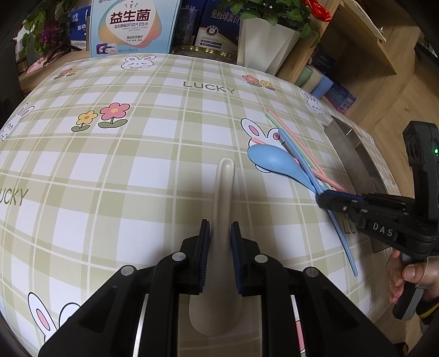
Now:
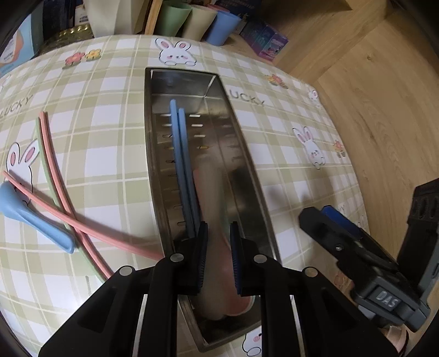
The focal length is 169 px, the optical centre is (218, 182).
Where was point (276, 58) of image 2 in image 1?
[347, 112]
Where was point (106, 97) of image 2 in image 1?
[306, 123]
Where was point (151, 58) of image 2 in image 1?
[306, 105]
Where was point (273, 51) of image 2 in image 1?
[346, 107]
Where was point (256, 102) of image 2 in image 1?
hidden
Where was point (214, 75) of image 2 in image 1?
[351, 128]
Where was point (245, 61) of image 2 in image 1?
[339, 116]
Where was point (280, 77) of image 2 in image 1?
[356, 129]
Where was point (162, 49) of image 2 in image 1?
[307, 99]
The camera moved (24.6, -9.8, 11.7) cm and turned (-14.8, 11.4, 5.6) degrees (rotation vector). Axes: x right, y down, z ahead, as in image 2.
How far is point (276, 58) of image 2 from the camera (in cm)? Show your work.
Match in image 1: (347, 112)
Lens distortion: too large to triangulate
Depth by eye ≈ 43.4 cm
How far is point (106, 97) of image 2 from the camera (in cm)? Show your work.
Match in image 1: (306, 123)
Lens distortion: too large to triangulate
Depth by eye ≈ 15.9 cm
